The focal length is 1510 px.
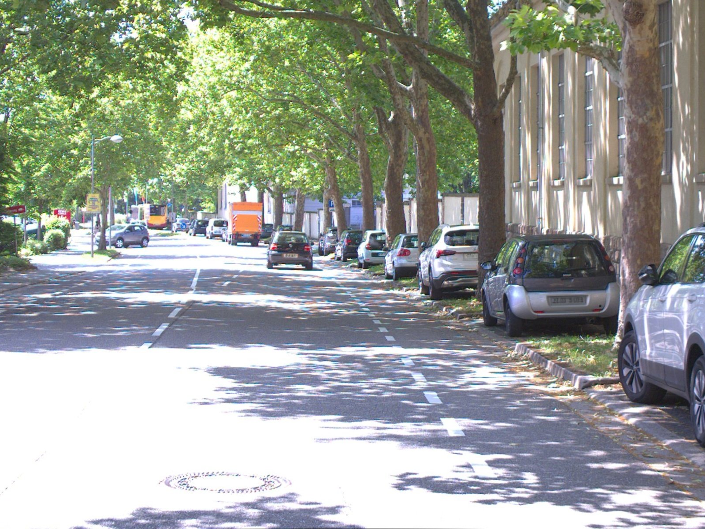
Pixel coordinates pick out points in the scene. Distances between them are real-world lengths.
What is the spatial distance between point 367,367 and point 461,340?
14.4 feet

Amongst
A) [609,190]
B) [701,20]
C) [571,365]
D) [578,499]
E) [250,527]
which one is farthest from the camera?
[609,190]

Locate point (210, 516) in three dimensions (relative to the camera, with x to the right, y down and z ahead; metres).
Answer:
(-0.77, 1.36, 8.20)

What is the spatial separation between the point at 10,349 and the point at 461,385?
685 centimetres

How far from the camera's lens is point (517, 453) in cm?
1075

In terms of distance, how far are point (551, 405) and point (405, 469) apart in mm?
3859

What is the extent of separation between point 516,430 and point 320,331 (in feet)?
38.0

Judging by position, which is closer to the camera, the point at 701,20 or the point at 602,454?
the point at 602,454

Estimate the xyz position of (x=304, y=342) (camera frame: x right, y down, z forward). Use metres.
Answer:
(-0.66, 1.08, 20.94)

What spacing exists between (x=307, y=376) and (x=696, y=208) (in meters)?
12.0

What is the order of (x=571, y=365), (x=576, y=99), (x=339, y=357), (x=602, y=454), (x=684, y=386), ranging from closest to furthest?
(x=602, y=454) < (x=684, y=386) < (x=571, y=365) < (x=339, y=357) < (x=576, y=99)

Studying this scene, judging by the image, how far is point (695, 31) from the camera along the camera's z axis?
85.8 feet

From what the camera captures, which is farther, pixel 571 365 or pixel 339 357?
pixel 339 357

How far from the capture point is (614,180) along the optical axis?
108 feet

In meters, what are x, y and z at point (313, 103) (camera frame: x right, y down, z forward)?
(-1.64, -6.73, 63.48)

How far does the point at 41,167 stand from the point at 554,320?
44624 mm

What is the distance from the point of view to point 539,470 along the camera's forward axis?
32.4 feet

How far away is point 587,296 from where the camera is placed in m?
21.5

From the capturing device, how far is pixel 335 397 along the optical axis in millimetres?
14162

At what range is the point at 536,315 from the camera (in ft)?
70.8

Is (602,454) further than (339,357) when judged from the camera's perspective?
No

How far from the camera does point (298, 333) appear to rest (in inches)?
896

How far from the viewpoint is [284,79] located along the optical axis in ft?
214
